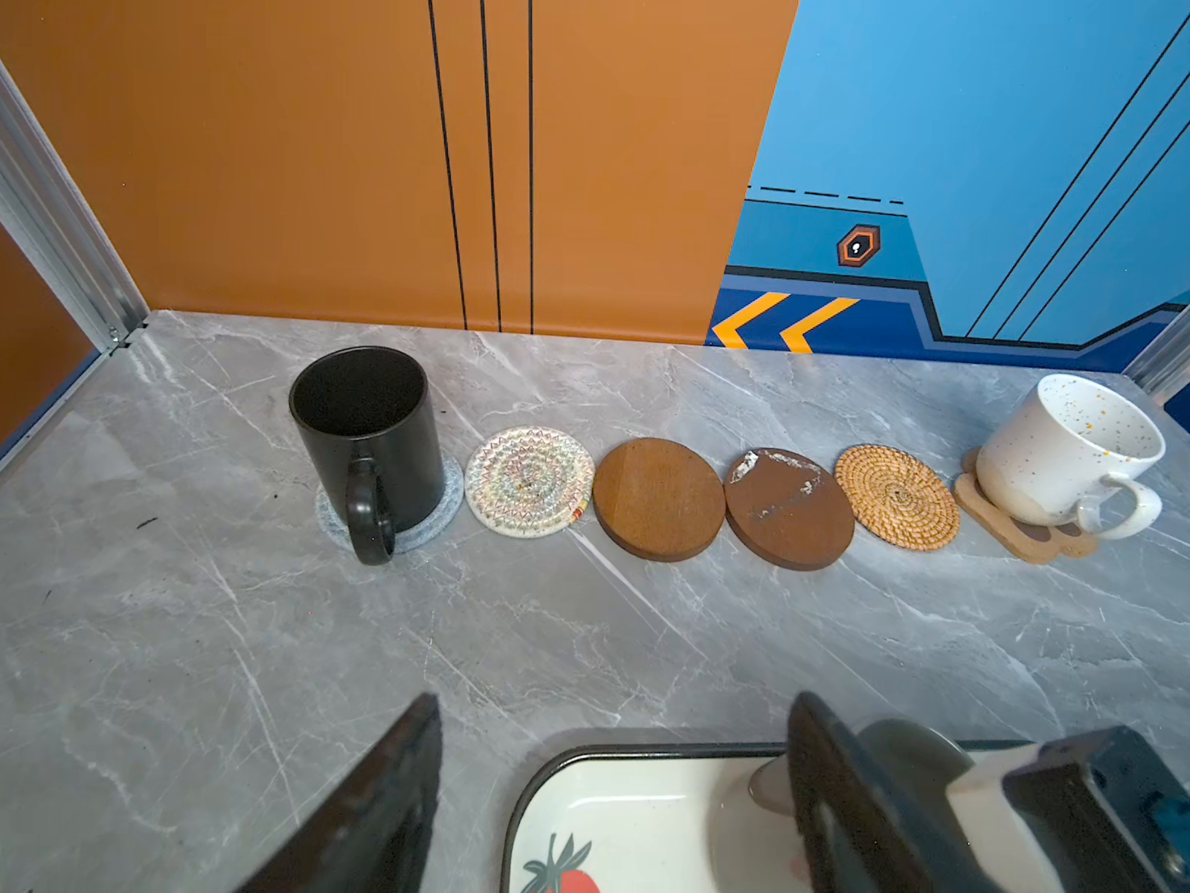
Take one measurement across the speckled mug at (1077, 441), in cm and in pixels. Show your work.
Physical span ≈ 11.8 cm
Edge pixels: (1060, 524), (1090, 381)
Span in pixels = sqrt((1090 - 1060)^2 + (524 - 381)^2) = 146 px
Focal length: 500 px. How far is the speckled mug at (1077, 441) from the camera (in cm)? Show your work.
Depth = focal length * physical span / span in pixels = 500 * 11.8 / 146 = 40.4 cm
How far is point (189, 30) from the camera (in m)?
0.37
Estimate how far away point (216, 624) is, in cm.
31.3
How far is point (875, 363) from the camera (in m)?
0.58
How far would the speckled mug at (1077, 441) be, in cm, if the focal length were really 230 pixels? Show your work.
Depth = focal length * physical span / span in pixels = 230 * 11.8 / 146 = 18.6 cm
